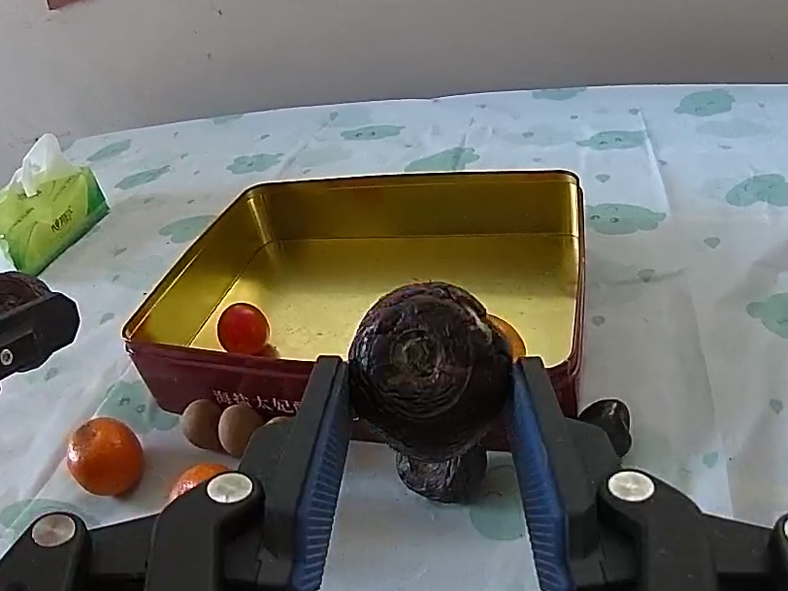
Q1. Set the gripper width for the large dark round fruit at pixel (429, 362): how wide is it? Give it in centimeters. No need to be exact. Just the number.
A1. 3

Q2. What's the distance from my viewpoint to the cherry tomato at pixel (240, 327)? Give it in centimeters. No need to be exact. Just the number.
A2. 33

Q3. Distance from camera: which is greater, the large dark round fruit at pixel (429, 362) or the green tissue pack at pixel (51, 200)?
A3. green tissue pack

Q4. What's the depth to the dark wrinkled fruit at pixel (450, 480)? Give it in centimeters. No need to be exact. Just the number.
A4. 22

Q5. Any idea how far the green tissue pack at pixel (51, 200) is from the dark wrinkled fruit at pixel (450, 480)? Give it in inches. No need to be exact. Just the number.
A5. 19

